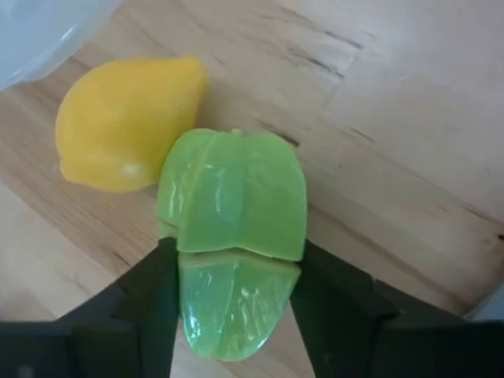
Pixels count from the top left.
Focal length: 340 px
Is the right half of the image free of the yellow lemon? yes
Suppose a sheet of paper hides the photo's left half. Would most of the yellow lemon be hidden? yes
